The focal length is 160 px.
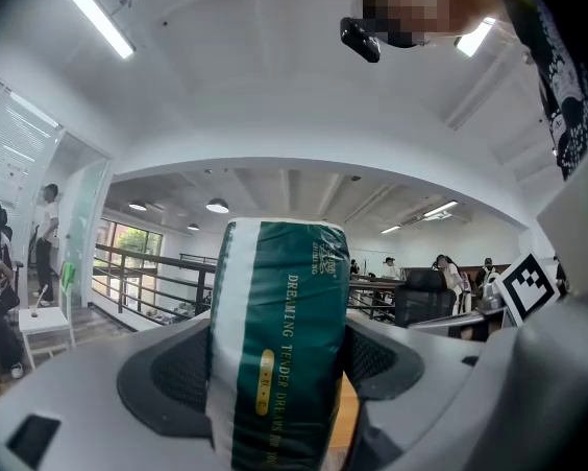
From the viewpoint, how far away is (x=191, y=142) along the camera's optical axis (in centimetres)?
160.8

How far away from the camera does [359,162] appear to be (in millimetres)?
1533

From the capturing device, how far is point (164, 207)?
174.39 inches

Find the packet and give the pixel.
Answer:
(282,345)

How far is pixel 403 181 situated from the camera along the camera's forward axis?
163.3cm

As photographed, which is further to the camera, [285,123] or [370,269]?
[370,269]

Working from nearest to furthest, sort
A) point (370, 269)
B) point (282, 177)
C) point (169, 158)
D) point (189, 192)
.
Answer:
point (169, 158) → point (282, 177) → point (189, 192) → point (370, 269)

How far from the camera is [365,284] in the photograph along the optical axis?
1373mm

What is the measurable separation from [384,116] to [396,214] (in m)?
4.93

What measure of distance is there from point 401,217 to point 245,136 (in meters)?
6.42

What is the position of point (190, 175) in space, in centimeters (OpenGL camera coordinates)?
(-333.5, 200.6, -435.7)

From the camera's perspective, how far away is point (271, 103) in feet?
5.75

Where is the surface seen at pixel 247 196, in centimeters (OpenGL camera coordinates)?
(-180.8, 154.5, -596.4)

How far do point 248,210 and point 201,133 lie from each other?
557.6 centimetres

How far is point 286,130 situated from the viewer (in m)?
1.63

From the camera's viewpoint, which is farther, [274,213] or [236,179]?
[274,213]

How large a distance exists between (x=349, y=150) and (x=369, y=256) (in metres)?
6.39

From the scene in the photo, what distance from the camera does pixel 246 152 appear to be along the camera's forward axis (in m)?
1.54
